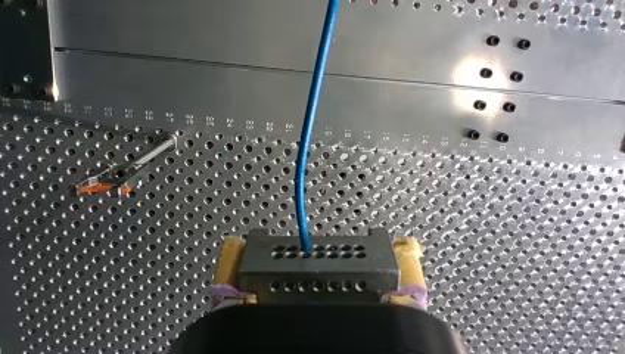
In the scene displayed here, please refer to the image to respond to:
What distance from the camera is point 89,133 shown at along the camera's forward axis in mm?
451

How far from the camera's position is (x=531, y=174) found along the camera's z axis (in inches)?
18.37

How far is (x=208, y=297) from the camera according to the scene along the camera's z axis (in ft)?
1.690

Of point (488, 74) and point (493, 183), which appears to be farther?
point (493, 183)

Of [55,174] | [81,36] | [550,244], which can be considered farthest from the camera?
[550,244]

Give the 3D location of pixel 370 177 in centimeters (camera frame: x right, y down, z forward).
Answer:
(5.9, -1.2, 46.5)

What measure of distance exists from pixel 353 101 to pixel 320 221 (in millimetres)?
133

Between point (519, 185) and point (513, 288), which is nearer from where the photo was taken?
point (519, 185)

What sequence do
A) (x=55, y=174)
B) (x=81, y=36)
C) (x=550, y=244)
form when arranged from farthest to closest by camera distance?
(x=550, y=244) > (x=55, y=174) > (x=81, y=36)

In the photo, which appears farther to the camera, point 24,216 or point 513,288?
point 513,288

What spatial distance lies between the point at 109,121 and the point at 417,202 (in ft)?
1.071

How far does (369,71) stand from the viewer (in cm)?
43.2

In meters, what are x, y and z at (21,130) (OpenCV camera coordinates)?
(-0.293, -0.059, 0.445)

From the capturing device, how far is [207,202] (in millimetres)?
474

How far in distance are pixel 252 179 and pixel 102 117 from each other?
0.523 ft

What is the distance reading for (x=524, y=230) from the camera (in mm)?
486

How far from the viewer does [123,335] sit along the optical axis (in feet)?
1.707

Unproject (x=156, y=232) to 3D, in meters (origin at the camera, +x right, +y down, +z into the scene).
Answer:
(-0.170, 0.046, 0.481)

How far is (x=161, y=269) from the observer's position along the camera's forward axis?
49.5 cm

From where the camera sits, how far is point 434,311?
0.518 metres

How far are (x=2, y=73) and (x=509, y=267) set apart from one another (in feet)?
1.836

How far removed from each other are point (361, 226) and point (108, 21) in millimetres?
320

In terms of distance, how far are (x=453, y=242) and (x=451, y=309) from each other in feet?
0.276
